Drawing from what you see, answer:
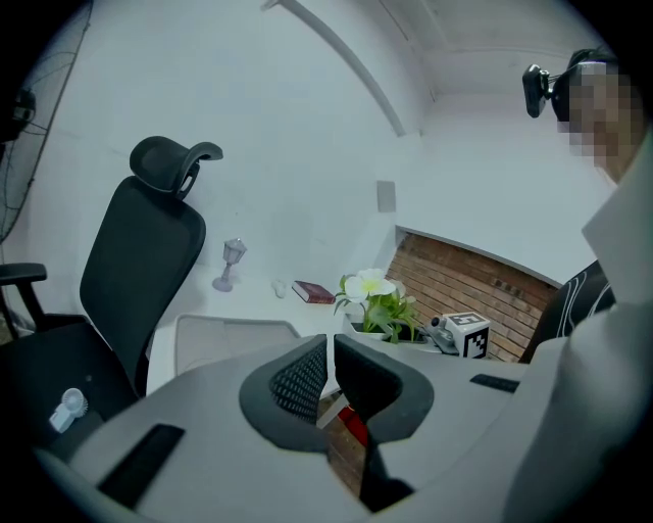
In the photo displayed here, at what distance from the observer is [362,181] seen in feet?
2.909

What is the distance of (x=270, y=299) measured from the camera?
1.954 ft

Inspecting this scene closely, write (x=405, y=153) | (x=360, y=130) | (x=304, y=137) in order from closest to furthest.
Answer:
(x=304, y=137) < (x=360, y=130) < (x=405, y=153)

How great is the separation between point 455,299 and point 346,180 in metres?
0.965

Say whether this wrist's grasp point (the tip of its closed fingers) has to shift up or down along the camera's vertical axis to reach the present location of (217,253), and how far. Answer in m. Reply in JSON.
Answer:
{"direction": "up", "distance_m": 0.081}

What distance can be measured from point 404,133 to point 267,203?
1.134 m

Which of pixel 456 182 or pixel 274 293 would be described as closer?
pixel 274 293

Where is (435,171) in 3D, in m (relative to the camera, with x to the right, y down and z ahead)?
(0.771, -0.639, 0.877)

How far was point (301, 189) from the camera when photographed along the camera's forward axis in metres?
0.692

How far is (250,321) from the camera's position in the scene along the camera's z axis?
37.0 centimetres

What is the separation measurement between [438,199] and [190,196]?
130.4cm

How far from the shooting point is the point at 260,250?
677 millimetres

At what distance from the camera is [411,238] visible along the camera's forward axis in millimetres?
1065

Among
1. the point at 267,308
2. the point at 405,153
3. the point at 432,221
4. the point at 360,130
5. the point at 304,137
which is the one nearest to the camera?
the point at 267,308

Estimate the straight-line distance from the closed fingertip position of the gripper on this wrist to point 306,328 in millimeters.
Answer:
463

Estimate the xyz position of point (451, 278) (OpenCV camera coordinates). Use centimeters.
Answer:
(77.8, 11.3, 80.9)

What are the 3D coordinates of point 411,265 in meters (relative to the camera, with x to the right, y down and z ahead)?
(0.601, 0.033, 1.016)

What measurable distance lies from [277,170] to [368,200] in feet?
2.030

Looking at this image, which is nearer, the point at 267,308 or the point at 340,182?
the point at 267,308

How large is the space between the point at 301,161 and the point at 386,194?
1.995 ft

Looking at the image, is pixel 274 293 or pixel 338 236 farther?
pixel 338 236

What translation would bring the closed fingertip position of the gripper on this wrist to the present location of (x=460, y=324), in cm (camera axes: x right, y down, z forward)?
(20.4, 4.8, 7.9)

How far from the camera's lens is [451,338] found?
18.6cm

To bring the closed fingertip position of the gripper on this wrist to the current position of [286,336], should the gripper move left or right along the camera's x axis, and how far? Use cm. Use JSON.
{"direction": "left", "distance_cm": 12.4}

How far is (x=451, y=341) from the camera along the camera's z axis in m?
0.182

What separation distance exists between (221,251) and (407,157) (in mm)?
1412

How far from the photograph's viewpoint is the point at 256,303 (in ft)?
1.699
